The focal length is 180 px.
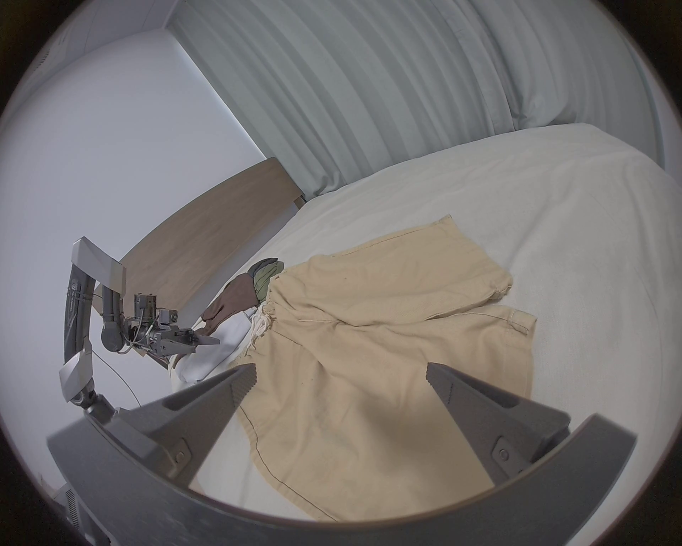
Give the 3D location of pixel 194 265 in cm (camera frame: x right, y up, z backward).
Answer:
(-76.4, 4.5, -81.1)

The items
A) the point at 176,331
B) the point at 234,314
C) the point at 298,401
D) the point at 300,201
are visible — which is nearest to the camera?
the point at 298,401

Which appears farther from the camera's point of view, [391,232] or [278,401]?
[391,232]

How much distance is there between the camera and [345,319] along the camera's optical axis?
0.789ft

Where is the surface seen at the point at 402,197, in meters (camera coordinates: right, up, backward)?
(0.199, 0.244, -0.541)

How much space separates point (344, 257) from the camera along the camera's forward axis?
1.352ft

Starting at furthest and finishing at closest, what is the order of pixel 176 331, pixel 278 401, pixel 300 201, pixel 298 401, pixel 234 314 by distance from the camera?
1. pixel 300 201
2. pixel 234 314
3. pixel 176 331
4. pixel 278 401
5. pixel 298 401

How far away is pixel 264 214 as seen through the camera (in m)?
1.160

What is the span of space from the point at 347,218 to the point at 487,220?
453mm

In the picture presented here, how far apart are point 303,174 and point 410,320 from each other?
1.359 metres

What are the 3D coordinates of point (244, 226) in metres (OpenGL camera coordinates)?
(-0.592, 0.299, -1.052)

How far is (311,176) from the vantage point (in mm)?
1250

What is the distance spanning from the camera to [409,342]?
0.179m

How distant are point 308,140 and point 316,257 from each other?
3.589ft

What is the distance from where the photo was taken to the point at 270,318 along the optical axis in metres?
0.389

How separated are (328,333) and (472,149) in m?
0.925

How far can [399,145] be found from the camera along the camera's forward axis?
91.2 centimetres

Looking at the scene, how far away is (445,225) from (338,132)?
108.2cm

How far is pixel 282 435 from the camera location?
0.164 m

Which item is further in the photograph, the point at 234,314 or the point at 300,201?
the point at 300,201

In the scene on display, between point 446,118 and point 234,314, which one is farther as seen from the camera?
point 446,118

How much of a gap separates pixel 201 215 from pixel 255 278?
675 mm

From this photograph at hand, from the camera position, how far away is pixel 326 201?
1.080m
